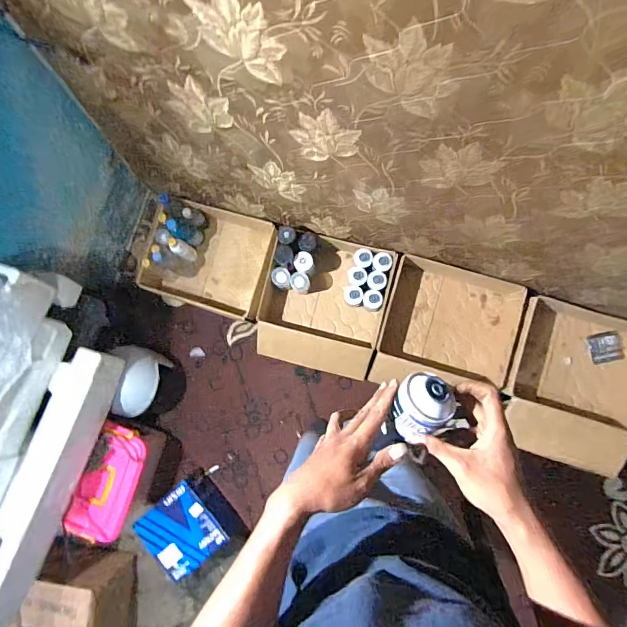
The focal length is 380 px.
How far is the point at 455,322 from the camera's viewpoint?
4.490 feet

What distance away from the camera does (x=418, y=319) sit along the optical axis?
4.509 ft

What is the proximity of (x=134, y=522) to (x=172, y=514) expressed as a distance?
0.501 feet

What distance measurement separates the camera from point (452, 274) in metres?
1.364

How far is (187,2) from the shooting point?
61.5 centimetres

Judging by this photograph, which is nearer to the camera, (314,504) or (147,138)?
(314,504)

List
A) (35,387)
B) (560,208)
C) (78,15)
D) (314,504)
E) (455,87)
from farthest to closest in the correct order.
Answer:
(35,387)
(560,208)
(78,15)
(455,87)
(314,504)

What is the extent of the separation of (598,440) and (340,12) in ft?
4.728

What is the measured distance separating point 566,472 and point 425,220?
41.66 inches

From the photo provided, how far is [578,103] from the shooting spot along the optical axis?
579 mm

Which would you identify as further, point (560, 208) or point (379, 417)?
point (560, 208)

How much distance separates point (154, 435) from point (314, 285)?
2.643ft

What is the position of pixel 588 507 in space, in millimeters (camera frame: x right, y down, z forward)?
(947, 670, 1308)

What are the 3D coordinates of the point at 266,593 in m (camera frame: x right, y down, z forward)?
(-0.046, 0.271, 0.367)

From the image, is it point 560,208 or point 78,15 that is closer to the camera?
point 78,15

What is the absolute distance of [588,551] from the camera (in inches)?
50.59

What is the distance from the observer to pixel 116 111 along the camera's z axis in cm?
98.6

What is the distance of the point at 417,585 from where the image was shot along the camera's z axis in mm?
373

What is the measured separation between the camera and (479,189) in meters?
0.868

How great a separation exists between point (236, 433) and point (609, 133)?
133.7 cm

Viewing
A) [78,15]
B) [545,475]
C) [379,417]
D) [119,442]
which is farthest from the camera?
[545,475]

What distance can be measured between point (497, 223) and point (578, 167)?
268 millimetres

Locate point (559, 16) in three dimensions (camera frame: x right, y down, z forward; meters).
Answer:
(0.308, -0.371, 0.474)
